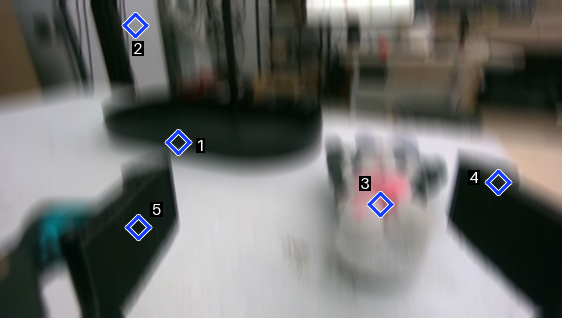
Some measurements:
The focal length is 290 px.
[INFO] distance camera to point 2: 83.5 inches.
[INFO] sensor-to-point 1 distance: 12.2 inches.
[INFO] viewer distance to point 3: 5.9 inches.
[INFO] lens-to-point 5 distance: 2.7 inches.
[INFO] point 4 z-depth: 2.9 inches.
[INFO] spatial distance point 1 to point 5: 10.0 inches.
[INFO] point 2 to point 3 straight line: 97.8 inches.
